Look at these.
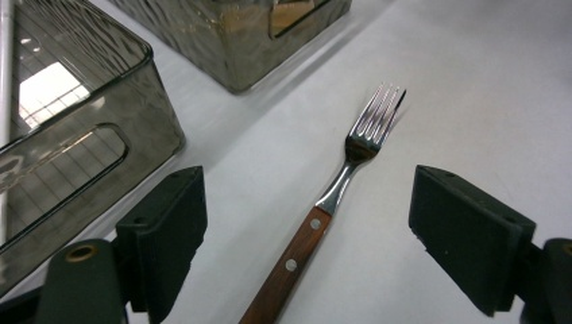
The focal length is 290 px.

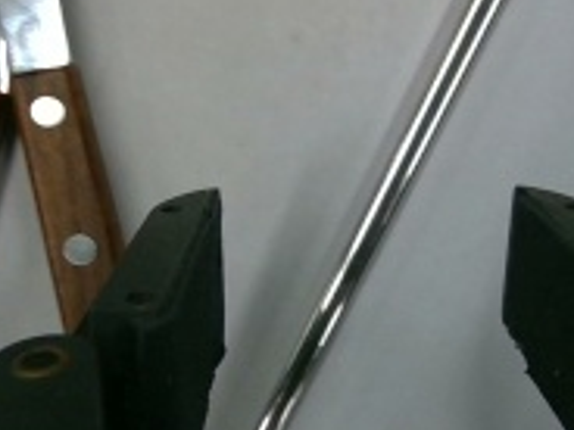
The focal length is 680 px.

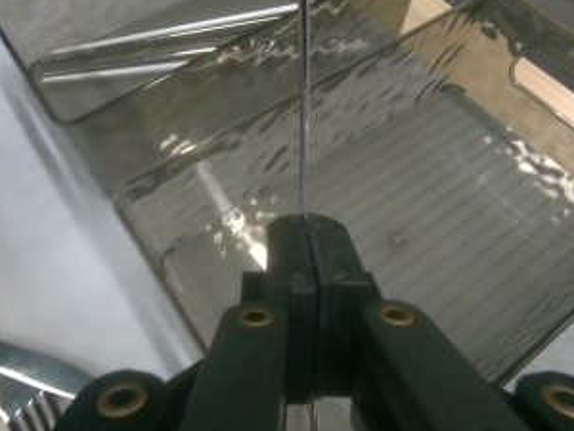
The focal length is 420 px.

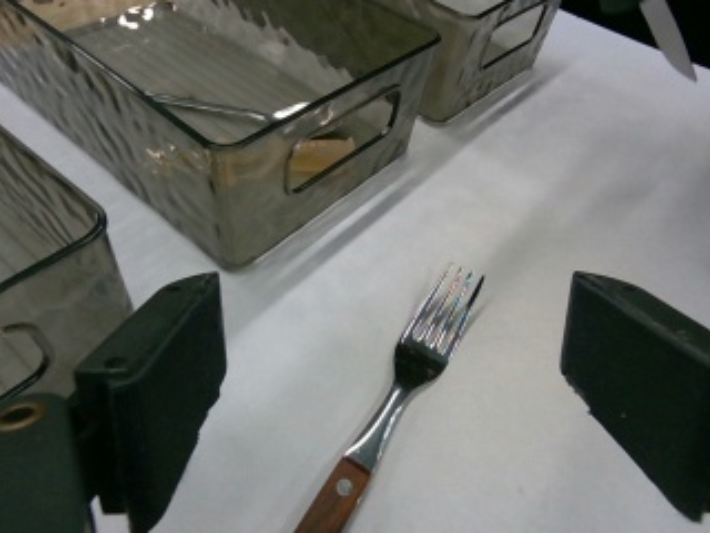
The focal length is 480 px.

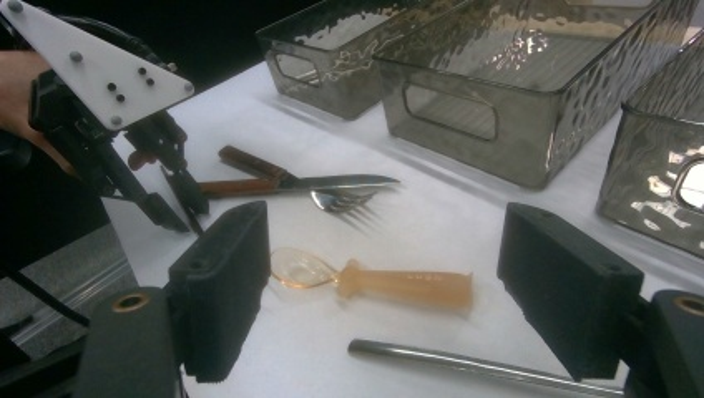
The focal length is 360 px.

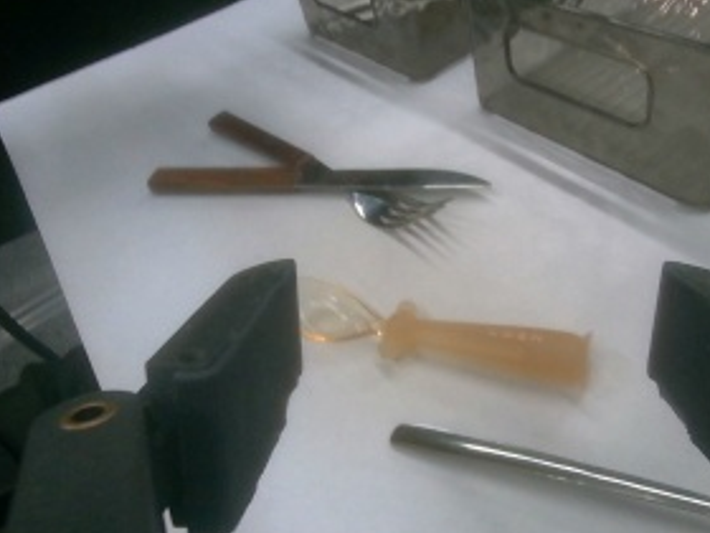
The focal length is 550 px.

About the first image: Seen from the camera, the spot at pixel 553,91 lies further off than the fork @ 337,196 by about 5.3 cm.
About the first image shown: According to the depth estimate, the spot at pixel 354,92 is 22.7 cm from the camera.
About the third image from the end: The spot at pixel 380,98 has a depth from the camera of 24.0 cm.
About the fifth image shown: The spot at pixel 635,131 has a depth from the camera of 17.8 cm.
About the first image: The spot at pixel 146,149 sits 16.6 cm from the camera.
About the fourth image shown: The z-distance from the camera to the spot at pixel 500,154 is 32.6 cm.
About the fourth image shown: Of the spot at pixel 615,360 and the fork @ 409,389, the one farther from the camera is the fork @ 409,389.
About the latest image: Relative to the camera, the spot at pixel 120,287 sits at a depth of 29.6 cm.
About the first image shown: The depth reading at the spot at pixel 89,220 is 16.6 cm.
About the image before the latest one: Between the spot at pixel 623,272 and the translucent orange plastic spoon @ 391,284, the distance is 15.4 cm.
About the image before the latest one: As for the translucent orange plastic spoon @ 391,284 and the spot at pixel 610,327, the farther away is the translucent orange plastic spoon @ 391,284.
